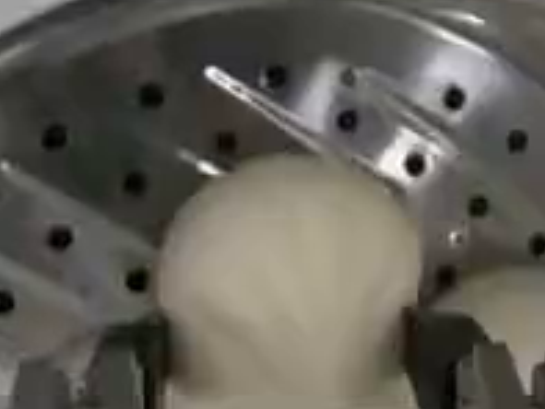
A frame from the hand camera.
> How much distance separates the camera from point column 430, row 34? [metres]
About 0.25 metres from the camera.
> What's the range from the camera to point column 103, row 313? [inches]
Roughly 10 inches from the viewpoint.
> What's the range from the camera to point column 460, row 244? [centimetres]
27 centimetres from the camera.
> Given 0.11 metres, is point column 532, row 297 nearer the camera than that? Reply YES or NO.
NO
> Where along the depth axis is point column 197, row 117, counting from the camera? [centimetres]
That's 24 centimetres.
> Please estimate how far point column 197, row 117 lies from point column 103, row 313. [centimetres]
Best guess: 6 centimetres.
